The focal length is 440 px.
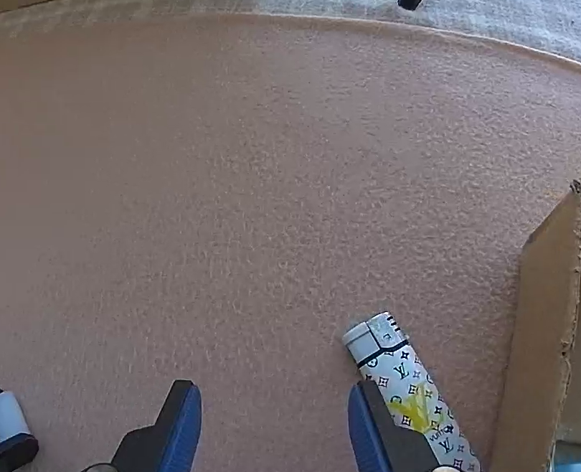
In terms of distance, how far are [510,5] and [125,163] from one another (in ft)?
0.939

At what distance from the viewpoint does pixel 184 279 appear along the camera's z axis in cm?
20.6

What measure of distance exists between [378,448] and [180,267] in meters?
0.147

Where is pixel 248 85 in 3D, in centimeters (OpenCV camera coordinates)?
(-2.4, -8.9, 25.0)

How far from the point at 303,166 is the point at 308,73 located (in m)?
0.066

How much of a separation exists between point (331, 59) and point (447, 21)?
0.294 ft

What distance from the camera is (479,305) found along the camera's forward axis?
18.2 cm

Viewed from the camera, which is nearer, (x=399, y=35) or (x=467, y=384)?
(x=467, y=384)

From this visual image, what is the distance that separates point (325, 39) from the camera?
0.853 ft

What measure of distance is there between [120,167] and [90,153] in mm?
28

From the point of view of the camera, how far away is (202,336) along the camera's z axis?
193 millimetres

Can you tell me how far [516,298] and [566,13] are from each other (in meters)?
0.240

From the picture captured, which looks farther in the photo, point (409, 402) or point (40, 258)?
point (40, 258)

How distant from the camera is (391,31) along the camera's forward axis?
0.258m

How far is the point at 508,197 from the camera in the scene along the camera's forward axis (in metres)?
0.202

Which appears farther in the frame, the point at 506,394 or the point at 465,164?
the point at 465,164

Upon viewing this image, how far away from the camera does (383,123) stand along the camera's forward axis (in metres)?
0.227

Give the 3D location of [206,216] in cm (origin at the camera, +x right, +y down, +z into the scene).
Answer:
(-4.2, -1.0, 21.8)

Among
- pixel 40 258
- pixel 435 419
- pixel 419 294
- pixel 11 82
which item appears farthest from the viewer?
pixel 11 82

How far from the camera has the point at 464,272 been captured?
0.621 feet

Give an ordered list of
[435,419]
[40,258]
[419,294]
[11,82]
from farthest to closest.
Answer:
[11,82] > [40,258] > [419,294] > [435,419]

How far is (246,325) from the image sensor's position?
19.3 cm

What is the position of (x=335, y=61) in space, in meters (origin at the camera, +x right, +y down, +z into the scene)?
(0.027, -0.105, 0.251)
